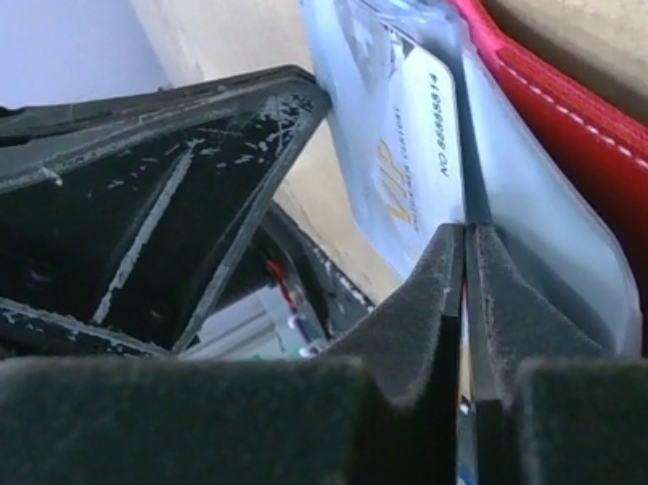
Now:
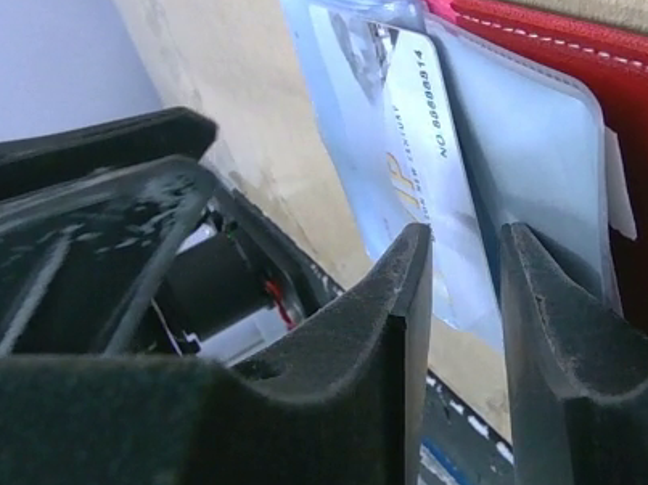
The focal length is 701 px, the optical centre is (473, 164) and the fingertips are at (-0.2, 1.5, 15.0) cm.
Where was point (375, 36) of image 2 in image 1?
[385, 37]
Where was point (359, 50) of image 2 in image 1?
[362, 40]
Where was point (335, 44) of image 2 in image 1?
[335, 22]
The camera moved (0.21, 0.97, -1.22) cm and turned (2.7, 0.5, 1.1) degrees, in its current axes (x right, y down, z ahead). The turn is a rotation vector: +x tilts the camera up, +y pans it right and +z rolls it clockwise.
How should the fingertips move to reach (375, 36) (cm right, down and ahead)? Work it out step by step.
Match in image 1: (385, 37)
Lens distortion: small
Corrected for the turn = (385, 37) rotated by (-2.7, -0.5, -1.1) degrees = (377, 72)
Disparity in y = 72 - 36 = 36 px
Pixels from centre = 72 - 164 = -92 px
Depth = (focal length × move down - pixels from centre × move ahead) / disparity = (701 × 0.97 - (-92) × (-1.22)) / 36 = (679.97 - 112.24) / 36 = 567.73 / 36 = 15.8 cm
Right of the camera = (x - centre x) × depth / focal length = (375 - 473) × 15.8 / 701 = -2.2 cm
Down from the camera = (y - centre y) × depth / focal length = (36 - 164) × 15.8 / 701 = -2.9 cm
From the fingertips = (right, down, depth) - fingertips = (-2.2, -2.9, 15.8) - (-0.2, 1.5, 15.0) = (-2.0, -4.4, 0.8) cm
Would the fingertips close on that exact spot? no
